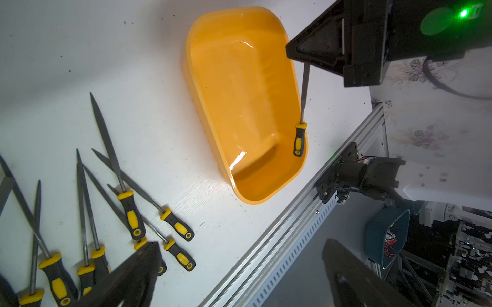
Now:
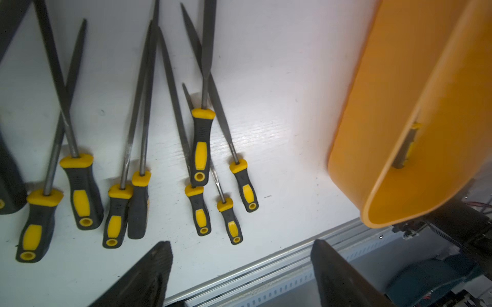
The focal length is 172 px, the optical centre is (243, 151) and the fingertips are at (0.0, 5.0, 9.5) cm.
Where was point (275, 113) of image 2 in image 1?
[176, 172]
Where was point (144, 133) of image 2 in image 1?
[91, 223]
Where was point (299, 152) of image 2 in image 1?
[208, 185]
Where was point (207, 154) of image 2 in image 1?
[136, 216]
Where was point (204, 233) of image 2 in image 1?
[161, 271]
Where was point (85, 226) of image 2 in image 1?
[66, 304]
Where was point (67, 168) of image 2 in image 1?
[44, 268]
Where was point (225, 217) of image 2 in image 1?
[172, 253]
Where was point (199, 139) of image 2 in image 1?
[128, 210]
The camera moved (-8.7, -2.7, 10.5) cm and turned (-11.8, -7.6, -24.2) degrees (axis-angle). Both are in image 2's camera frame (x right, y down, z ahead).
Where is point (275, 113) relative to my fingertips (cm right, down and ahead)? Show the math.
Same point in image 1: (176, 172)
Lens distortion: small
Without the rotation = (176, 172) rotated by (11.8, 7.6, 24.2) degrees = (205, 114)
Disparity in x = 205 - 275 = -70 px
Pixels from centre = 205 - 243 = -38 px
Depth = (focal length × move right - pixels from centre × move ahead) / disparity = (172 × (-8.7) - (-38) × 10.5) / (-70) = (-1496.4 - (-399)) / (-70) = -1097.4 / (-70) = 15.7 cm
Right of the camera ≈ 2.9 cm
Down from the camera ≈ -3.2 cm
From the fingertips = (right, down, depth) - fingertips = (2.9, -3.2, 15.7) - (0.0, 5.0, 9.5) = (2.9, -8.2, 6.2) cm
Between the fingers? no
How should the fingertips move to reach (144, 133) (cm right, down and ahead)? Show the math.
Same point in image 1: (91, 223)
Lens distortion: small, but non-square pixels can throw off triangulation
Depth by eye ≈ 12.6 cm
Right of the camera = (x - centre x) × depth / focal length = (144 - 243) × 12.6 / 172 = -7.3 cm
Down from the camera = (y - centre y) × depth / focal length = (133 - 151) × 12.6 / 172 = -1.3 cm
From the fingertips = (right, down, depth) - fingertips = (-7.3, -1.3, 12.6) - (0.0, 5.0, 9.5) = (-7.3, -6.3, 3.1) cm
Between the fingers? no
